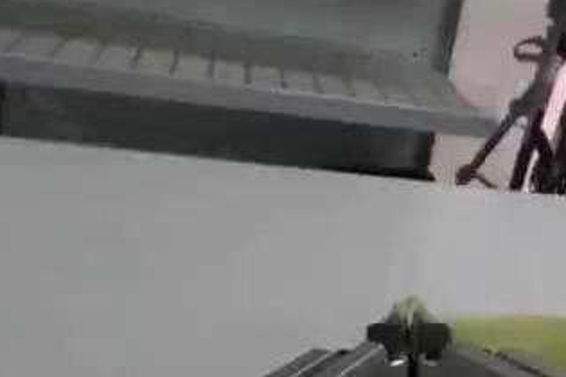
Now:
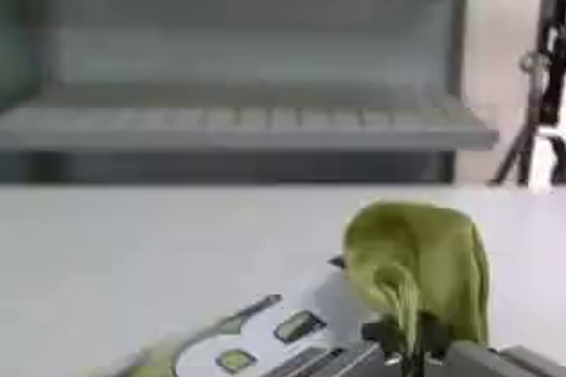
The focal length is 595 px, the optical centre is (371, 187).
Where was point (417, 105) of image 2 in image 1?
[404, 79]
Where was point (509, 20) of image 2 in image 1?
[512, 1]
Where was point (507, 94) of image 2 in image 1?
[494, 79]
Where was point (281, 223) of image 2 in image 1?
[293, 215]
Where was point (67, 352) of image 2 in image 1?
out of view
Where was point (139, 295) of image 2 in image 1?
[124, 305]
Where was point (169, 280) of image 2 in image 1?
[163, 286]
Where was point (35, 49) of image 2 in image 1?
out of view
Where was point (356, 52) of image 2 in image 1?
[343, 13]
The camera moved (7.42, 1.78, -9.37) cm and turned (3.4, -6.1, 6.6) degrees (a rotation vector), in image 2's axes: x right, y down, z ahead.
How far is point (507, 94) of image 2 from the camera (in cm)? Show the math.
Match in image 1: (494, 79)
Lens distortion: small
Corrected for the turn = (494, 79) rotated by (-3.4, 6.1, -6.6) degrees = (549, 95)
Disparity in x = 549 - 507 = 42 px
Pixels from centre = 549 - 371 = 178 px
Depth = (focal length * move right - pixels from centre * move ahead) / disparity = (595 * 7.42 - 178 * (-9.37)) / 42 = (4414.9 - (-1667.86)) / 42 = 6082.76 / 42 = 144.8 cm
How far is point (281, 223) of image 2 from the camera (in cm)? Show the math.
Match in image 1: (293, 215)
Lens distortion: small
Corrected for the turn = (293, 215) rotated by (-3.4, 6.1, -6.6) degrees = (362, 255)
Disparity in x = 362 - 281 = 81 px
Pixels from centre = 362 - 371 = -9 px
Depth = (focal length * move right - pixels from centre * move ahead) / disparity = (595 * 7.42 - (-9) * (-9.37)) / 81 = (4414.9 - 84.33) / 81 = 4330.57 / 81 = 53.5 cm
